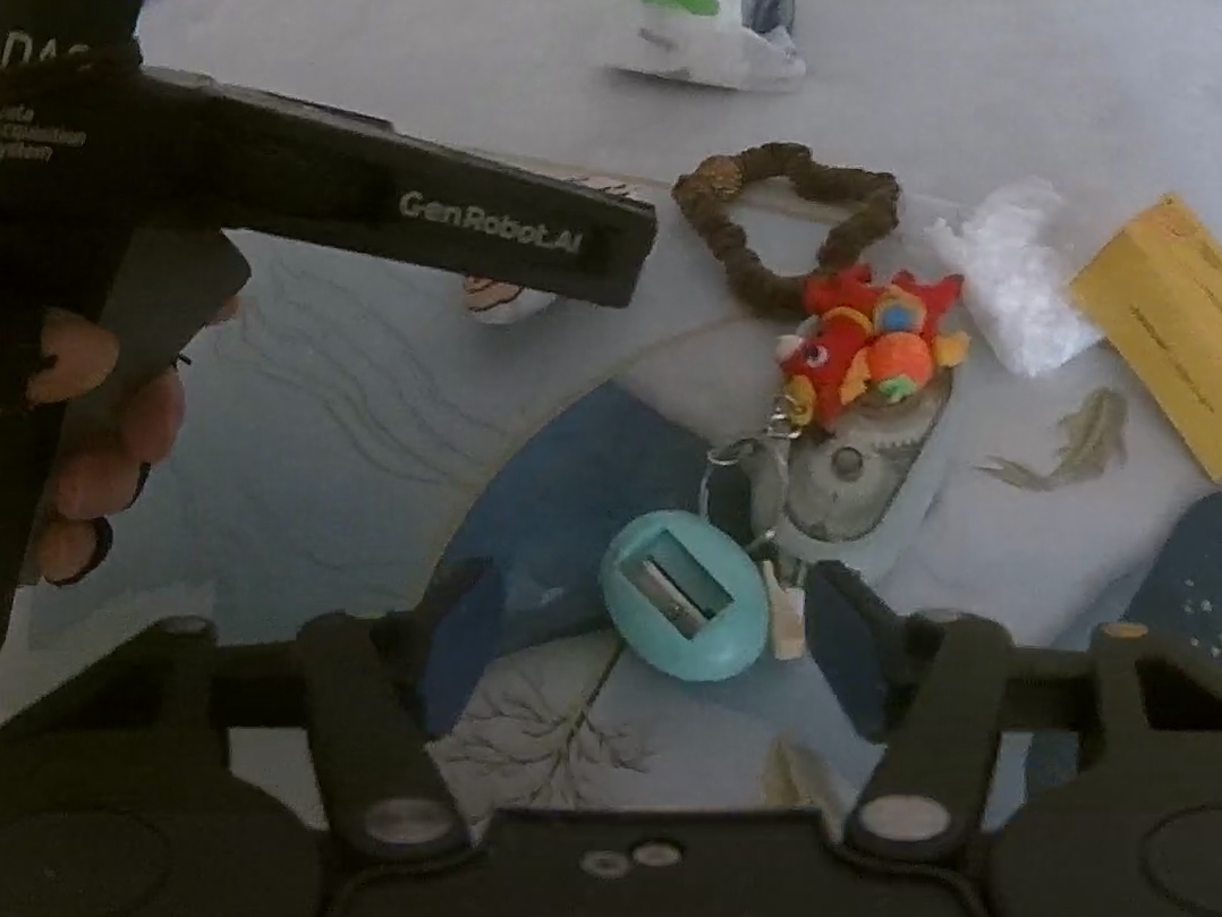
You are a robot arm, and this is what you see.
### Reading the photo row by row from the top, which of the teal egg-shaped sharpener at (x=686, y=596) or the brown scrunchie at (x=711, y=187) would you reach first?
the brown scrunchie

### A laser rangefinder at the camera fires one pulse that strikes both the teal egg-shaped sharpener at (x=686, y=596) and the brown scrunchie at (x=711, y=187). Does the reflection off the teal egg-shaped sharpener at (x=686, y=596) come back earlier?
yes

